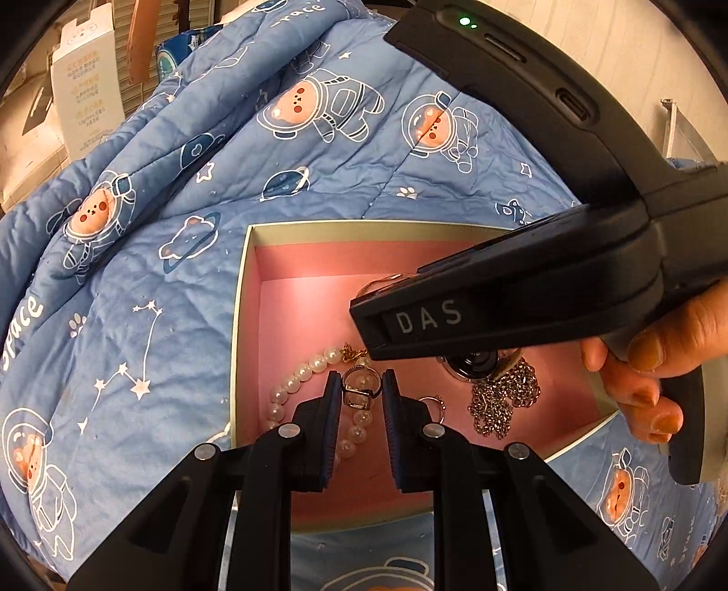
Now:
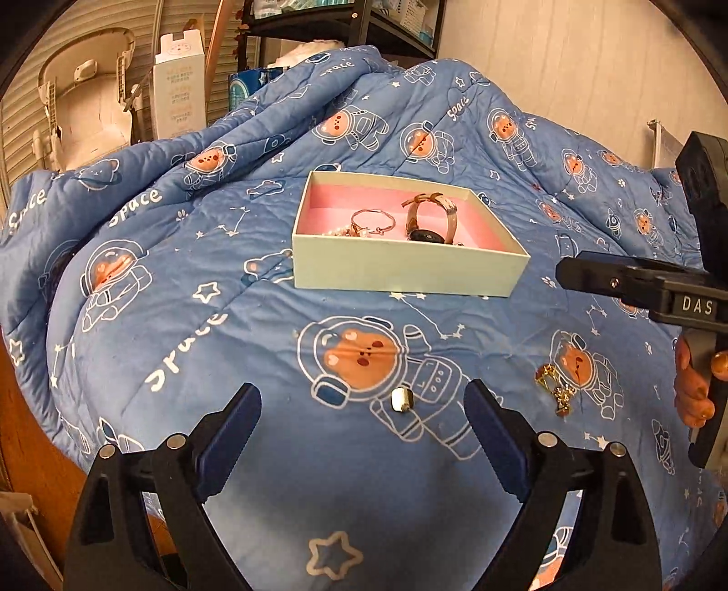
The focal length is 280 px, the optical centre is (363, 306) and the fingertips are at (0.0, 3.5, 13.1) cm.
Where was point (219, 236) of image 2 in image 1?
[124, 397]
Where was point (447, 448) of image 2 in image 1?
out of view
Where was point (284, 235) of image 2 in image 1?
[222, 378]
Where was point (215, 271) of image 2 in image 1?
[139, 484]
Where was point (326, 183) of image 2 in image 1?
[280, 243]
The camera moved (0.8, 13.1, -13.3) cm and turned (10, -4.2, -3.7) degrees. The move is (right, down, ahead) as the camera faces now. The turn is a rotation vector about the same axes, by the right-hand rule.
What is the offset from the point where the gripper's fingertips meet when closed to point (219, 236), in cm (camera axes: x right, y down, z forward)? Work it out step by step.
Match in image 1: (124, 397)
Lens distortion: too large to triangulate
Estimated depth ≈ 24.4 cm
Right of the camera ≈ -14.2 cm
Down from the camera ≈ -6.9 cm
Offset = (right, down, depth) - fingertips = (-14.2, -6.9, 24.4) - (0.0, 3.5, 13.1) = (-14.2, -10.4, 11.3) cm
If I closed now, would that point be between the fingertips? no
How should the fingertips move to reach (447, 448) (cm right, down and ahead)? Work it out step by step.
Match in image 1: out of view, so can't triangulate
Estimated depth ≈ 13.4 cm
Right of the camera ≈ 4.6 cm
Down from the camera ≈ 7.8 cm
Offset = (right, down, depth) - fingertips = (4.6, 7.8, 13.4) - (0.0, 3.5, 13.1) = (4.6, 4.3, 0.3) cm
If I closed now, would that point be between the fingertips? no
